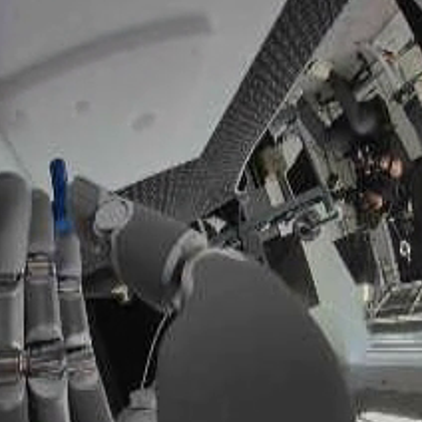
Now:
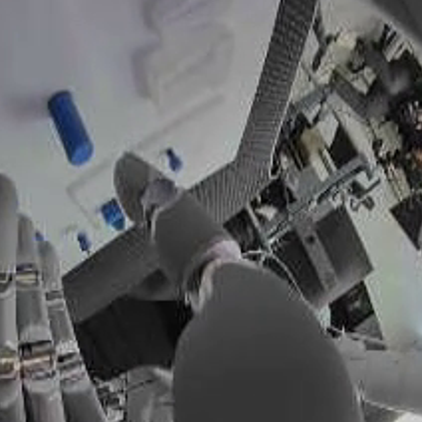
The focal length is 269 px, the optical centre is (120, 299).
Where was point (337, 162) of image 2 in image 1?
[294, 188]
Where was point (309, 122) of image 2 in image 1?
[273, 141]
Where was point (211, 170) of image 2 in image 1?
[163, 167]
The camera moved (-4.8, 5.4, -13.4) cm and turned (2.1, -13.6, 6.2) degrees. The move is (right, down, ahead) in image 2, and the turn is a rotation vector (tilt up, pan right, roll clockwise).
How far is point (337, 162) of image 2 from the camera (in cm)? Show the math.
Same point in image 1: (294, 188)
Lens distortion: too large to triangulate
Depth by eye ≈ 120.0 cm
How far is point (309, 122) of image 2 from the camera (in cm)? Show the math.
Same point in image 1: (273, 141)
Lens distortion: too large to triangulate
Depth by eye ≈ 108.8 cm
